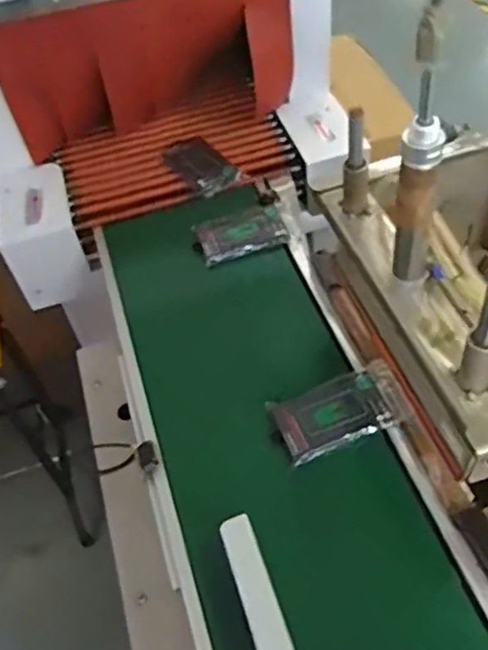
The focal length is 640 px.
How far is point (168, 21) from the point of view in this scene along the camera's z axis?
1.036 meters

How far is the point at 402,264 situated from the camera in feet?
2.022

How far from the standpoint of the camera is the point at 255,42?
1.099 m

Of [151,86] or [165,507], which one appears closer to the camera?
[165,507]

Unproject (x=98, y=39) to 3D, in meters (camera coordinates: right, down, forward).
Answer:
(-0.230, -0.451, 1.018)

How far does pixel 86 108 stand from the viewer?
110.5cm

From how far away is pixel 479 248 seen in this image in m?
0.934

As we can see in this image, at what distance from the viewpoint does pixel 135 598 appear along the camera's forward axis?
29.48 inches

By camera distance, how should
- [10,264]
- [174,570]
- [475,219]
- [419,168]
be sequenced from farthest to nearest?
[10,264], [475,219], [174,570], [419,168]

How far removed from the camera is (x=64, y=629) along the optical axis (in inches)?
61.76

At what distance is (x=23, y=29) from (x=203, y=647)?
881mm

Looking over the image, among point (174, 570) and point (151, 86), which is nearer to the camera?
point (174, 570)

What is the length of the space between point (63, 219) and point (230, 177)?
0.286 meters

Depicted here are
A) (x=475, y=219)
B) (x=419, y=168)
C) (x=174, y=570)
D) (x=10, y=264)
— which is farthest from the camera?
(x=10, y=264)

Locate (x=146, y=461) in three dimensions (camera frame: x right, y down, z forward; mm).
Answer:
(-115, 161, 764)

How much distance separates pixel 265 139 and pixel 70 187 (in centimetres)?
35.8

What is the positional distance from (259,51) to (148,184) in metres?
0.300

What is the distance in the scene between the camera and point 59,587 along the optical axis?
1.576 meters

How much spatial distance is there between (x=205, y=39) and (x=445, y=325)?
722 millimetres

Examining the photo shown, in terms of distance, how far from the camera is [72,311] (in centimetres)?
119.5

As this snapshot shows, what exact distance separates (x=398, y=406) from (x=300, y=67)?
2.253ft

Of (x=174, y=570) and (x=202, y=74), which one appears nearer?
(x=174, y=570)

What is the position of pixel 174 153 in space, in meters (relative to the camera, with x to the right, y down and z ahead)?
(-0.121, -0.301, 1.126)
